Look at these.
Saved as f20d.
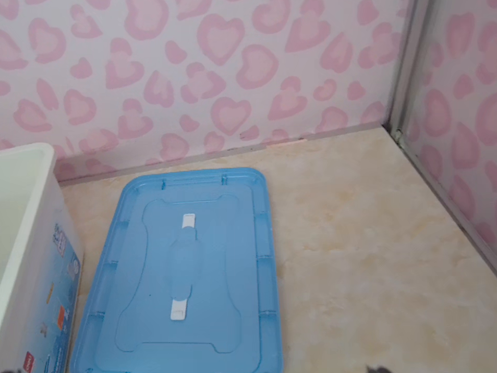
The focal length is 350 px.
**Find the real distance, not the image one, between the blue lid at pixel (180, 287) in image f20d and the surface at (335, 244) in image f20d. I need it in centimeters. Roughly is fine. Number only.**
21

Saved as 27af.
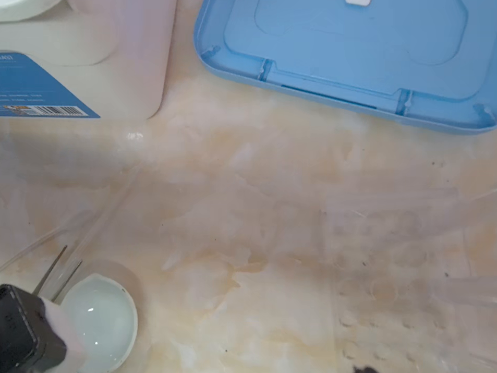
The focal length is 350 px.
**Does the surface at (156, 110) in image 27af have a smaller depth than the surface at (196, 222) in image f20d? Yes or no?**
Yes

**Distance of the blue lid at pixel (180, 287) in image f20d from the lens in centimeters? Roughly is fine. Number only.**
45

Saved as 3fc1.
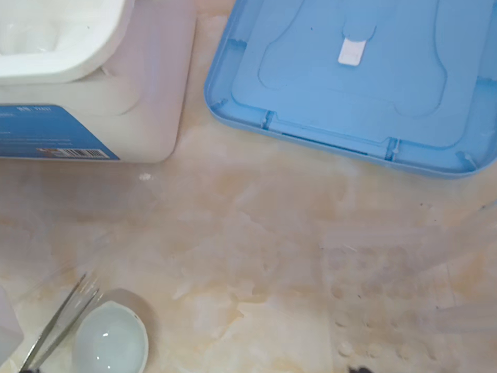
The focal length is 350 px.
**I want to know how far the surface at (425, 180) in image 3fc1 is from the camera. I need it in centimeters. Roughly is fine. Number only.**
30

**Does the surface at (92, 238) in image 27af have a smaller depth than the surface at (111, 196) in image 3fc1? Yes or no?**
Yes

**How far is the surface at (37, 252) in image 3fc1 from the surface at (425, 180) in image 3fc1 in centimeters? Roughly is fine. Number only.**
35

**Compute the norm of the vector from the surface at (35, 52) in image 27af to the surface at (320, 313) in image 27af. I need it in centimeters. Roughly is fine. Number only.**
24

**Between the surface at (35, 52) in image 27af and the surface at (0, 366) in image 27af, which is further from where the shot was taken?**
surface at (35, 52) in image 27af

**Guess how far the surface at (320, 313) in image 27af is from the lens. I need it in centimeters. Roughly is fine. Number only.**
26

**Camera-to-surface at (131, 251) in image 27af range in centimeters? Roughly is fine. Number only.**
27

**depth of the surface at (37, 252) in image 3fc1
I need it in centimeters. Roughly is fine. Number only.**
32

